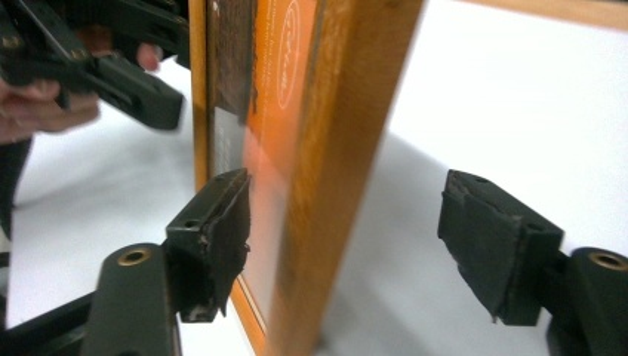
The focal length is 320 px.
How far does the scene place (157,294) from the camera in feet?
0.178

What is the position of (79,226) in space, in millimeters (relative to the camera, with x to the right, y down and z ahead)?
(-196, 40, 267)

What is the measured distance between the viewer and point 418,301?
0.537 ft

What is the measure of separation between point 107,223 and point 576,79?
0.380 meters

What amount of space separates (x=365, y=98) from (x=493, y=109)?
0.217 metres

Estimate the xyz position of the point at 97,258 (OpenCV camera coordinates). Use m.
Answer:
(-0.161, 0.060, 0.238)

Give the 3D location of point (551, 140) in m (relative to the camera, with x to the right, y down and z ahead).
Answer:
(0.154, -0.025, 0.206)

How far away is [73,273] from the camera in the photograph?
23.4 cm

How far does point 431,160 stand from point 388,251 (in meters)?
0.075

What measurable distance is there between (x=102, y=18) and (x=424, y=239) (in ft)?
0.742

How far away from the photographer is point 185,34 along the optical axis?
0.191m

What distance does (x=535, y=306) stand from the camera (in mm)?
74

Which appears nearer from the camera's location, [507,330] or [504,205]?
[504,205]

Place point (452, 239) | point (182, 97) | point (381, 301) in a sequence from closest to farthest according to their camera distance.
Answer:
point (452, 239) < point (182, 97) < point (381, 301)

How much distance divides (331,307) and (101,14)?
8.31 inches

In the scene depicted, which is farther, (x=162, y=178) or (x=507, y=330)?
(x=162, y=178)

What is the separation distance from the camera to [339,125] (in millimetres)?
64

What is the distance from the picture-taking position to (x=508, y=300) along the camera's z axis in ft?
0.244

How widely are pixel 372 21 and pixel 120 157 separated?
333mm

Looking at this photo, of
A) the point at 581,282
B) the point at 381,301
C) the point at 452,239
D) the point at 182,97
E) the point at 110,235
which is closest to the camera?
the point at 581,282

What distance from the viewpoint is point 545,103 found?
0.228m

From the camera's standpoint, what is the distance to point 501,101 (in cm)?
24.0

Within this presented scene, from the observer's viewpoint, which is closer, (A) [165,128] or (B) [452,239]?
(B) [452,239]
